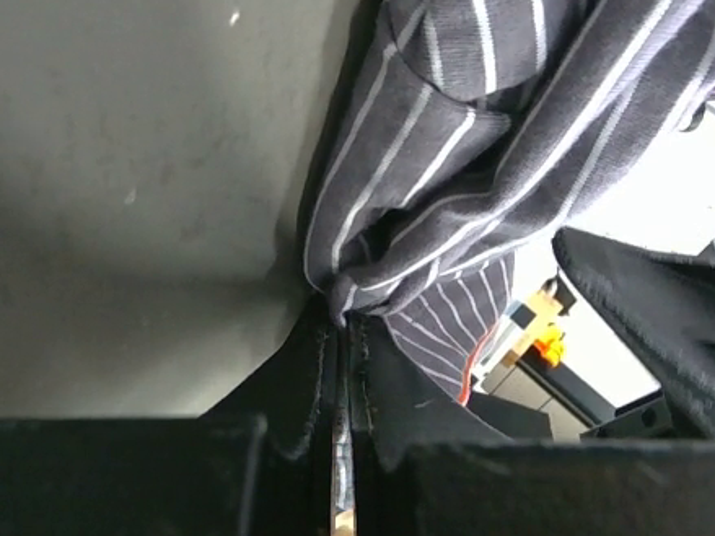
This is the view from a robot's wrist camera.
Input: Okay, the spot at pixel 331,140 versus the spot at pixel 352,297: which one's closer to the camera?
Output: the spot at pixel 331,140
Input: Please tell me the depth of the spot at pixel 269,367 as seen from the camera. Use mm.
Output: 100mm
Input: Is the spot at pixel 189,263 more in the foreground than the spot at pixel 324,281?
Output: yes
